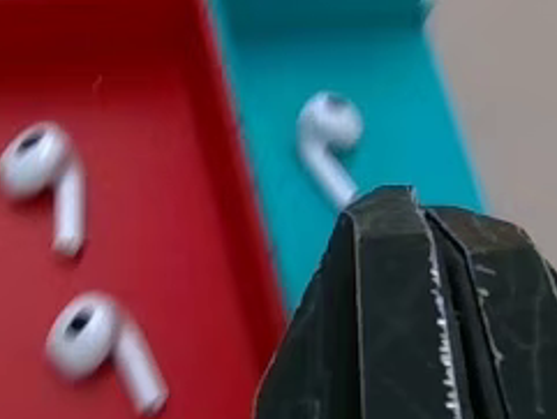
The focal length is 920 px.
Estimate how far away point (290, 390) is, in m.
0.07
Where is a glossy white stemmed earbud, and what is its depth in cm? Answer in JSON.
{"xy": [331, 123], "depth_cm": 24.8}
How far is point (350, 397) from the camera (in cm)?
6.4
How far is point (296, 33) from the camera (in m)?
0.26
